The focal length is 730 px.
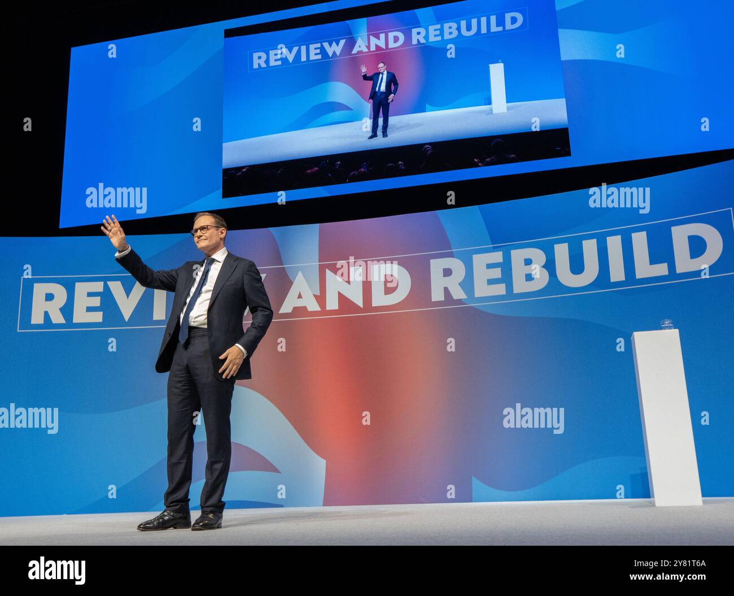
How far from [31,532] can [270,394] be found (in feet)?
5.54

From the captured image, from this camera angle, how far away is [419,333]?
4641 mm

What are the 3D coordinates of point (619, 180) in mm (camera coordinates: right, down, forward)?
(1623, -756, 4695)

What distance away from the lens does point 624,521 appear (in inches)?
119

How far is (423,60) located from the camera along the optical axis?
16.3 ft

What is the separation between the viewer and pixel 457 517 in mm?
3449

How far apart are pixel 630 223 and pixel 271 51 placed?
2783 mm

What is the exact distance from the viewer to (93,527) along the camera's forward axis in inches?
139

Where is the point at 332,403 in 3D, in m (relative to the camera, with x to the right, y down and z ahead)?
(-0.22, 0.67, 4.65)

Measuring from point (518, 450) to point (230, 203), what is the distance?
2538 mm

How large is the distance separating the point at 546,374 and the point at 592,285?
619 mm

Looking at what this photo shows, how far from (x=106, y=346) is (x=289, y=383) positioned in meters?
1.23

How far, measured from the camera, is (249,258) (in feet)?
16.2

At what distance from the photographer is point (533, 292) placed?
14.9 ft

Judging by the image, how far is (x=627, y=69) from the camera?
15.3ft

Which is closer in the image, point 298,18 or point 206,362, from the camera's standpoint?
point 206,362

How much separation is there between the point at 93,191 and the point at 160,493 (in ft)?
7.21

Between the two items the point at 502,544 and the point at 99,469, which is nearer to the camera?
the point at 502,544

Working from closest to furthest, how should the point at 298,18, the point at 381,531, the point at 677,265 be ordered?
1. the point at 381,531
2. the point at 677,265
3. the point at 298,18

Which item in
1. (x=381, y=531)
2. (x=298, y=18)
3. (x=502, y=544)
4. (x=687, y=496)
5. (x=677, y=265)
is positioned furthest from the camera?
(x=298, y=18)

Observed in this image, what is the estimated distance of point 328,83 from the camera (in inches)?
202

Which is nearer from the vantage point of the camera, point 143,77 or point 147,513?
point 147,513

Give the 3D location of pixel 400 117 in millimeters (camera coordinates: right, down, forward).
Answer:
(227, -1220, 4926)
